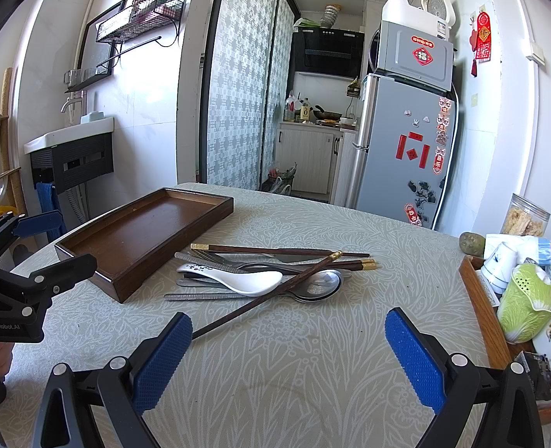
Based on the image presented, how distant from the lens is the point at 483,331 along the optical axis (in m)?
0.176

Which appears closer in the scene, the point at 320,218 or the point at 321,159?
the point at 320,218

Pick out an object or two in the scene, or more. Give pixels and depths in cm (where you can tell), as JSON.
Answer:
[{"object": "dark wooden tray", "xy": [149, 233], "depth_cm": 32.9}, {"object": "white ceramic spoon", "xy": [242, 279], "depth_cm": 24.1}, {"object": "metal spoon", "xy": [324, 283], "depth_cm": 24.3}, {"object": "green pot", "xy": [525, 299]}, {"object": "lighter wooden tray", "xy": [483, 314], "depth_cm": 18.8}, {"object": "stone", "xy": [471, 243], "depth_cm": 33.6}]

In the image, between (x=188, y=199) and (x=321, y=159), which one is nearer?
(x=188, y=199)

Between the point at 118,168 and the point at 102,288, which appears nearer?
the point at 102,288

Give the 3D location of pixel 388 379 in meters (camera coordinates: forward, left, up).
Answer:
(0.147, -0.091, -0.125)

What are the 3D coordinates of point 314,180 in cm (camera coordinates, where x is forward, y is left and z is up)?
(225.5, -37.4, 41.8)

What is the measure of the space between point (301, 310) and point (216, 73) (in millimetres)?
1141

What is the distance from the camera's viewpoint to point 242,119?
1.385 m

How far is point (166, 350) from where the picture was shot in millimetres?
78

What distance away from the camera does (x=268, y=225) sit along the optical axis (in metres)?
0.398

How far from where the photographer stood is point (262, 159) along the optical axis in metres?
1.964

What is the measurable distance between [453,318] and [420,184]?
2.521 feet

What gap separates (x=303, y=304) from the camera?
0.232m

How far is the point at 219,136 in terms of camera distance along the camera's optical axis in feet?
3.829

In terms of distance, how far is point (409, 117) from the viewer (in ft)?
2.417

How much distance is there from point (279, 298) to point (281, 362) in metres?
0.078

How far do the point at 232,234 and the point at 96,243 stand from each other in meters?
0.221
